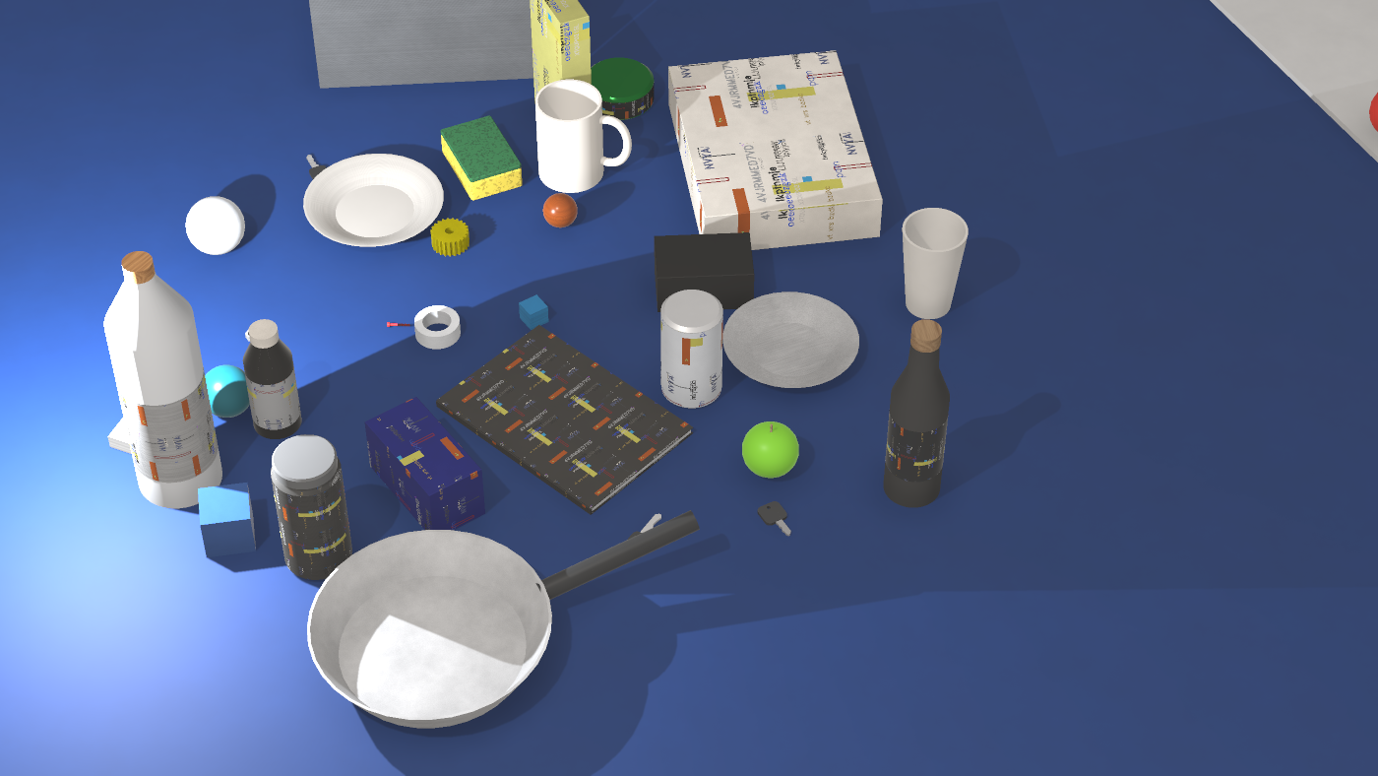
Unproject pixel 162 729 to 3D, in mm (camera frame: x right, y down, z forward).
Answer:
(-509, 330, 2538)

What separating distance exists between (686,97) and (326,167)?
43.5cm

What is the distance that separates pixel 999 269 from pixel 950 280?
121mm

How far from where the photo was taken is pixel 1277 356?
2898mm

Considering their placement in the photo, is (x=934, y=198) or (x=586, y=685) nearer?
(x=586, y=685)

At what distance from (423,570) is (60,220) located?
0.709 m

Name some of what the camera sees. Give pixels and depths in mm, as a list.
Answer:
- ball (227, 391): 2788 mm
- jar (310, 506): 2582 mm

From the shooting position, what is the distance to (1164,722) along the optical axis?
2.548 metres

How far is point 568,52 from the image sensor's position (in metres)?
3.038

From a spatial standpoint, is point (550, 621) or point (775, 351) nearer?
point (550, 621)

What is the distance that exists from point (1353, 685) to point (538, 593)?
80.9 cm

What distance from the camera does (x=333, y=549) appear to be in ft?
8.656

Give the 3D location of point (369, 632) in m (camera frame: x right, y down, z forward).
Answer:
(-0.319, 0.244, 2.617)

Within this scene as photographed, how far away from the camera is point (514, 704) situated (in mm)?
2560

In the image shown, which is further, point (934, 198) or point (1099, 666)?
point (934, 198)

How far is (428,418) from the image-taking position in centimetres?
273.2

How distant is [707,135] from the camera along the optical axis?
3.065 metres

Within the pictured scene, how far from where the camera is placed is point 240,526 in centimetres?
266.5
